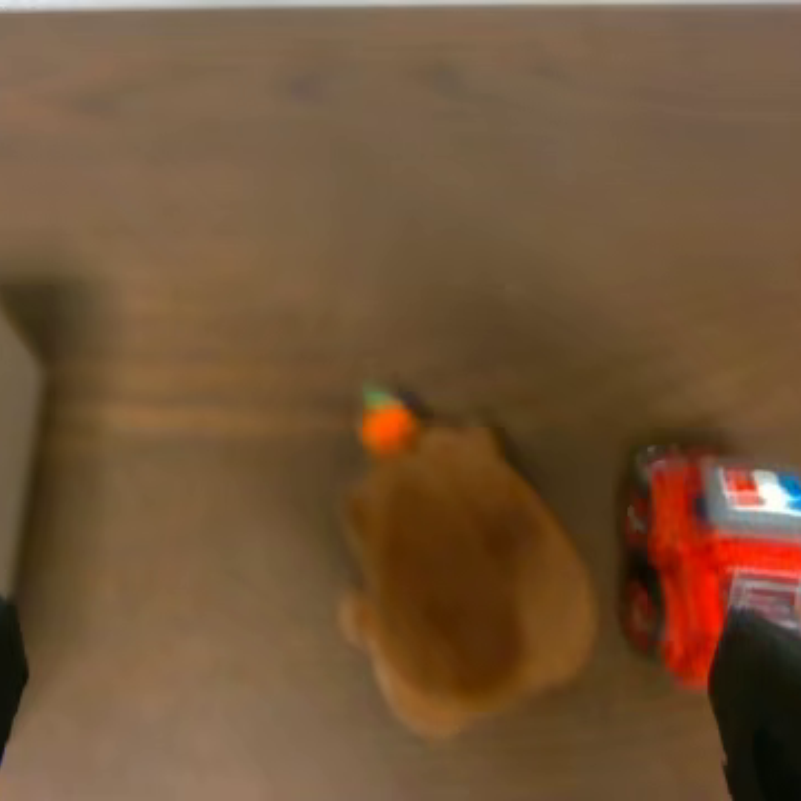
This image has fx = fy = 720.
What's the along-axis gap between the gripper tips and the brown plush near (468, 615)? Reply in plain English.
138 millimetres or so.
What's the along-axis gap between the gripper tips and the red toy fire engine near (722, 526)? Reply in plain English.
151 millimetres or so.
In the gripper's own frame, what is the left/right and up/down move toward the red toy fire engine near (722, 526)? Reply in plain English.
It's 134 millimetres right and 82 millimetres down.
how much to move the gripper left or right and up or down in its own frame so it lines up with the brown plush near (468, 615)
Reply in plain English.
Shift 41 millimetres right and 113 millimetres down.
